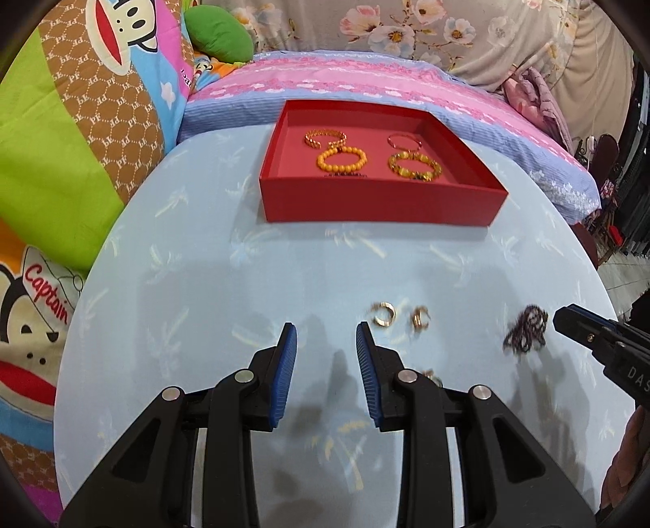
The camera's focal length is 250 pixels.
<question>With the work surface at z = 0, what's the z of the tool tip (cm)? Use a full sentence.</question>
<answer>To bring its tips level with the work surface, the hand must descend 3.4 cm.</answer>
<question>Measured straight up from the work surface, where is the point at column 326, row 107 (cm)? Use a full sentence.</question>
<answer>The point at column 326, row 107 is 3.4 cm above the work surface.</answer>
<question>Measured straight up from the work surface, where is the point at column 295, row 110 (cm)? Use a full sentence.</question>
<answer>The point at column 295, row 110 is 3.0 cm above the work surface.</answer>
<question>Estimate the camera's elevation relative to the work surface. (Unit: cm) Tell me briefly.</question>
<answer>The camera is 15.9 cm above the work surface.</answer>
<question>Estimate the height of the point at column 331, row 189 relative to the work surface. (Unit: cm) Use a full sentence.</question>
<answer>Relative to the work surface, the height of the point at column 331, row 189 is 3.9 cm.</answer>
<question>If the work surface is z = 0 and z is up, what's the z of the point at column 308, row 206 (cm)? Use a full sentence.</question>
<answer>Relative to the work surface, the height of the point at column 308, row 206 is 2.0 cm.</answer>
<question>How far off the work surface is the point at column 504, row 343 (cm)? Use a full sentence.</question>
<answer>Measured up from the work surface, the point at column 504, row 343 is at 0.0 cm.</answer>
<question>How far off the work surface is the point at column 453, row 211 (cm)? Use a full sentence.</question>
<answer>The point at column 453, row 211 is 2.0 cm above the work surface.</answer>
